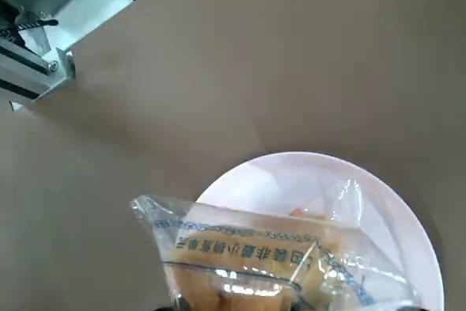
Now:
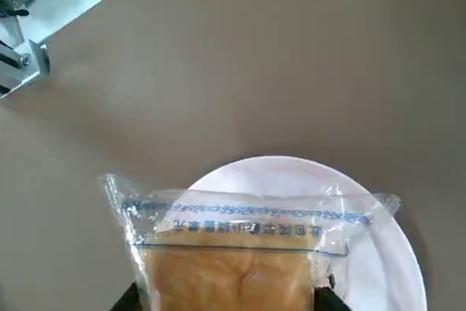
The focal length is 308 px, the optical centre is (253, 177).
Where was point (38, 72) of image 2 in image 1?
[64, 78]
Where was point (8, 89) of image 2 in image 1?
[37, 95]
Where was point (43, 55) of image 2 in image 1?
[69, 62]
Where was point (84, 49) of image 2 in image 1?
[107, 55]
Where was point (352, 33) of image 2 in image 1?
[365, 33]
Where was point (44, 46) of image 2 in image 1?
[70, 53]
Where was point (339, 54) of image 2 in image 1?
[353, 53]
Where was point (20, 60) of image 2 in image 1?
[48, 67]
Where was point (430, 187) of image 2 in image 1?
[444, 180]
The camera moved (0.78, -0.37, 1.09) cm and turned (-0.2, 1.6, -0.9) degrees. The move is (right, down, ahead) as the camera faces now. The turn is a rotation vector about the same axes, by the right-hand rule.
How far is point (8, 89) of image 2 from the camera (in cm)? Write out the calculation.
In image 1: (37, 95)
Lens distortion: small
Without the rotation = (37, 95) rotated by (0.2, -1.6, 0.9) degrees = (25, 89)
Parallax in x = 25 - 8 = 17 px
Pixels from centre = 25 - 253 = -228 px
Depth = (focal length * move right - pixels from centre * move ahead) / parallax = (308 * 0.78 - (-228) * 1.09) / 17 = (240.24 - (-248.52)) / 17 = 488.76 / 17 = 28.8 cm
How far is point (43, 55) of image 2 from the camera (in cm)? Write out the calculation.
In image 1: (69, 62)
Lens distortion: small
Without the rotation = (69, 62) rotated by (0.2, -1.6, 0.9) degrees = (59, 56)
Parallax in x = 59 - 43 = 16 px
Pixels from centre = 59 - 253 = -194 px
Depth = (focal length * move right - pixels from centre * move ahead) / parallax = (308 * 0.78 - (-194) * 1.09) / 16 = (240.24 - (-211.46)) / 16 = 451.7 / 16 = 28.2 cm
